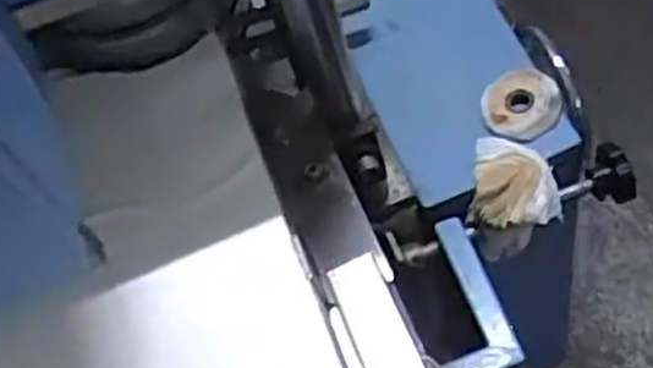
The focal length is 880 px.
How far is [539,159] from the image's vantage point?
2.494 feet

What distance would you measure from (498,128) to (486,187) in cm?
8.3

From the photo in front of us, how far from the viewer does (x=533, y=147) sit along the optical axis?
2.536ft

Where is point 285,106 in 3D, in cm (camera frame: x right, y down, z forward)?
(-2.8, -5.6, 65.6)

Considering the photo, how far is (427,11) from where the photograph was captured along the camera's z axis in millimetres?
878

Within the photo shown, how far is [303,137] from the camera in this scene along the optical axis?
0.661 metres

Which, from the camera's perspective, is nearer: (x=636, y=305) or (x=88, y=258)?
(x=88, y=258)

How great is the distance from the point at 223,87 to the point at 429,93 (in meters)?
0.342

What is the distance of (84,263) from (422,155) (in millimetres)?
465

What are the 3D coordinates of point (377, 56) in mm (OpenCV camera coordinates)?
(53, -128, 892)

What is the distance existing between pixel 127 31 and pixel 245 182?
0.137 metres

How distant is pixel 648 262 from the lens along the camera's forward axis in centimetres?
139.9

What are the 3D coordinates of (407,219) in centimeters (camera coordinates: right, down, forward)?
(7.2, 3.1, 76.8)

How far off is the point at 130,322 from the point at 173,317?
2.5cm

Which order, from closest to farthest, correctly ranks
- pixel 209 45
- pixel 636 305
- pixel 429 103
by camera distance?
pixel 209 45 < pixel 429 103 < pixel 636 305

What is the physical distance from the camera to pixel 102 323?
556 millimetres

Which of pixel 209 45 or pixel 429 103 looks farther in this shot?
pixel 429 103

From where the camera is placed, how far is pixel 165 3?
60.4 centimetres

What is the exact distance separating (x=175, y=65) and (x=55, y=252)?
0.529 ft

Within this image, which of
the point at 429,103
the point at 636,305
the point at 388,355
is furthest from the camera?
the point at 636,305

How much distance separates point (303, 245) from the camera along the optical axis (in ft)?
1.867

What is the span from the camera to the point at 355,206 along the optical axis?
2.057 feet
